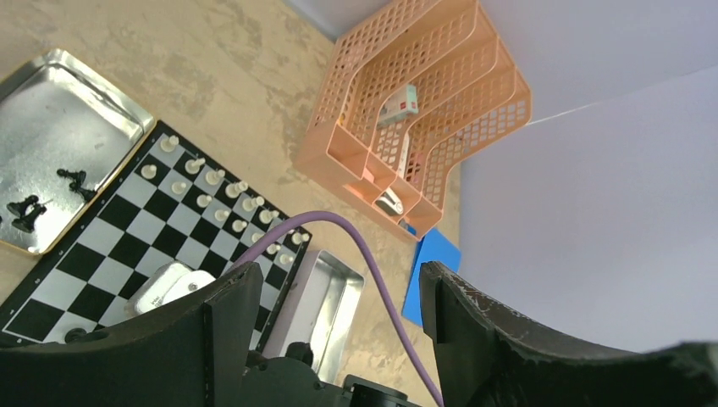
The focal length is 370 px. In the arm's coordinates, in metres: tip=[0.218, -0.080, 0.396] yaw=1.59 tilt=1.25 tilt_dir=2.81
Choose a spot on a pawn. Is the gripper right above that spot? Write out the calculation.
Pawn: pixel (16, 207)
Going straight down, the gripper lands at: (108, 291)
Error right in the picture ≈ -0.091 m
Error up in the picture ≈ 0.078 m
Picture right, in the arm's axes = (cos(yaw), sin(yaw)) = (cos(1.59), sin(1.59)) = (-0.019, 1.000)
Picture up, in the arm's axes = (-sin(yaw), cos(yaw)) = (-1.000, -0.019)
Move = error right × picture right + error up × picture up = -0.091 × (-0.019, 1.000) + 0.078 × (-1.000, -0.019) = (-0.076, -0.092) m
Target = tip + move = (0.218, -0.080) + (-0.076, -0.092) = (0.142, -0.172) m
Distance to move = √((-0.076)² + (-0.092)²) = 0.119 m
Lined up (within 0.02 m)? 0.119 ≥ 0.02, so no
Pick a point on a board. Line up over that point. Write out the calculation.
Board: pixel (146, 226)
Going straight down, the gripper lands at: (108, 291)
Error right in the picture ≈ 0.023 m
Error up in the picture ≈ 0.077 m
Picture right, in the arm's axes = (cos(yaw), sin(yaw)) = (cos(1.59), sin(1.59)) = (-0.019, 1.000)
Picture up, in the arm's axes = (-sin(yaw), cos(yaw)) = (-1.000, -0.019)
Move = error right × picture right + error up × picture up = 0.023 × (-0.019, 1.000) + 0.077 × (-1.000, -0.019) = (-0.077, 0.022) m
Target = tip + move = (0.218, -0.080) + (-0.077, 0.022) = (0.141, -0.058) m
Distance to move = √((-0.077)² + 0.022²) = 0.080 m
Lined up to begin with (within 0.02 m)? 0.080 ≥ 0.02, so no
